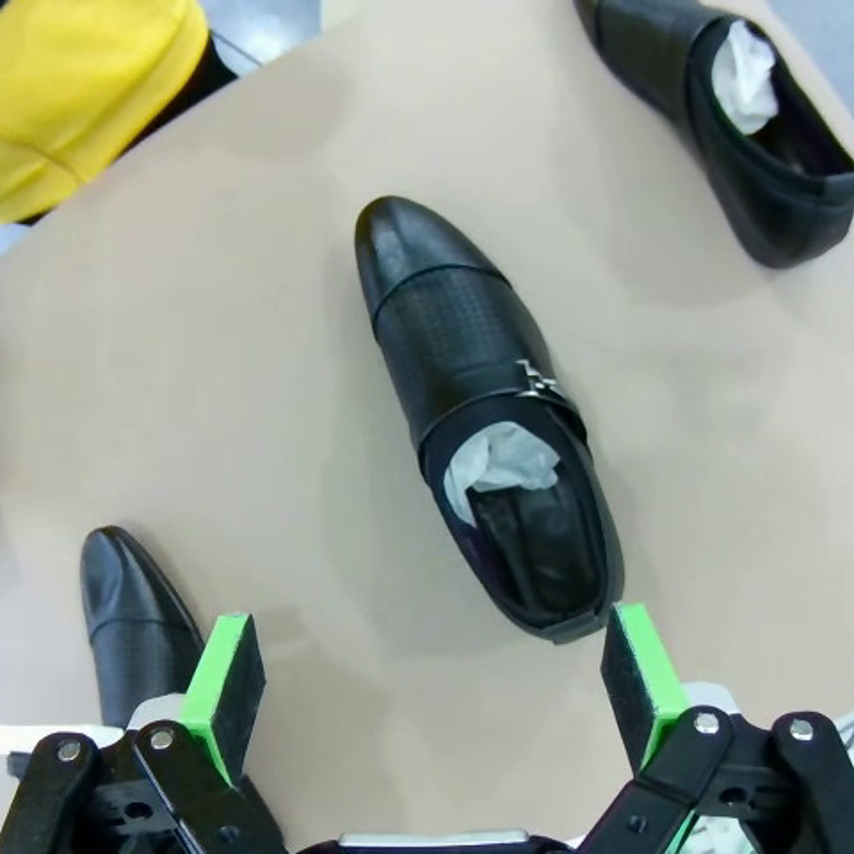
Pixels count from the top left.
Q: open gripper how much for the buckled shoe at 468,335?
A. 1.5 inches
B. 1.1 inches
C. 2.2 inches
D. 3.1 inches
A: D
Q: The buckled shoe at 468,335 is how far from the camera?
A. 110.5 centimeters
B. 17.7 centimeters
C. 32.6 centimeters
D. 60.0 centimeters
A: C
